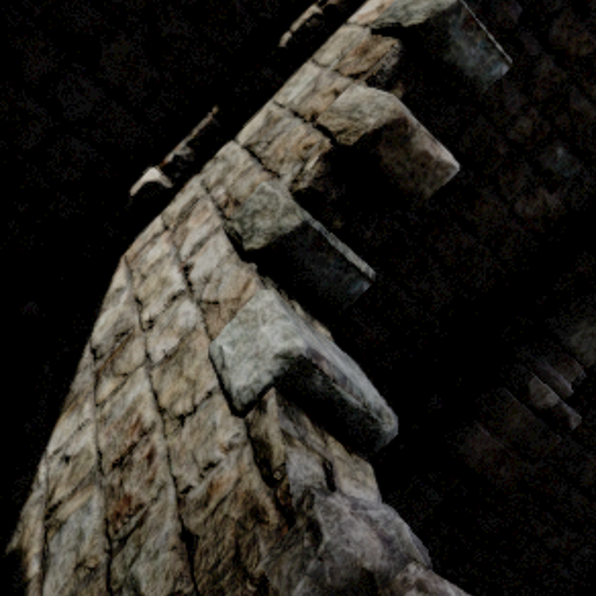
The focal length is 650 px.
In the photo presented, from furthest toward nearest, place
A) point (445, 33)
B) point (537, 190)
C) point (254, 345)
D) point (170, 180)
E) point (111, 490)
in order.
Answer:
point (537, 190) > point (170, 180) > point (445, 33) > point (111, 490) > point (254, 345)

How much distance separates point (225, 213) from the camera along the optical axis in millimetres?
4787

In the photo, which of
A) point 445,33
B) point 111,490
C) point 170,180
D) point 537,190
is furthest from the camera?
point 537,190

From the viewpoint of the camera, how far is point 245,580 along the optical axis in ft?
8.78

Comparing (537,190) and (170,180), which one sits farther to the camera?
(537,190)

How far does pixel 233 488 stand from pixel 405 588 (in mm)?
1010

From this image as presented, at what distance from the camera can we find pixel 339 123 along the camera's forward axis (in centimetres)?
437

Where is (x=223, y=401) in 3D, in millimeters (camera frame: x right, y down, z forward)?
(-400, 501, 3439)

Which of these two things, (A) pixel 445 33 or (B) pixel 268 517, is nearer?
(B) pixel 268 517

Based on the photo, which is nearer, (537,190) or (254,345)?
(254,345)

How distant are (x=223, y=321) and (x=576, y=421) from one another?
5.51 m

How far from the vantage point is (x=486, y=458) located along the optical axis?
7.78 metres

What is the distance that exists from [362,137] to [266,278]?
1100 millimetres

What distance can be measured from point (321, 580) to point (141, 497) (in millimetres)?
1308

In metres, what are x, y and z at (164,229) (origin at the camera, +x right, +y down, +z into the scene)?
(-1.15, -0.60, 5.44)

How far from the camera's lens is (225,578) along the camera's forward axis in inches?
108

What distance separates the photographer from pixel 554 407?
25.5 feet

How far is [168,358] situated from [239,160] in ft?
6.30

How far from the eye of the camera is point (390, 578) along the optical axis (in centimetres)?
247

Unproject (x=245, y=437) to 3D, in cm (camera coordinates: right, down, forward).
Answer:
(-26, 62, 315)

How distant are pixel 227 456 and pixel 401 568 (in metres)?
0.98

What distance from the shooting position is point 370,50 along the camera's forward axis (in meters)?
4.84

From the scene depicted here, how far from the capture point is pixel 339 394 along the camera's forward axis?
11.1 feet
